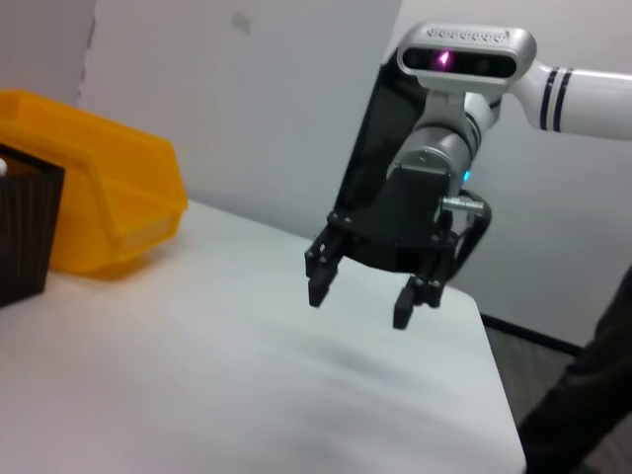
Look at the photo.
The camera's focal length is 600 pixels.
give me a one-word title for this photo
robotics
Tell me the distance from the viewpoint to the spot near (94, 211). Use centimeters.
Approx. 50.9 cm.
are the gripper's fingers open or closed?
open
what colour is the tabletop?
the tabletop is white.
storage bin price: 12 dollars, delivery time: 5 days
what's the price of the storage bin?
12 dollars
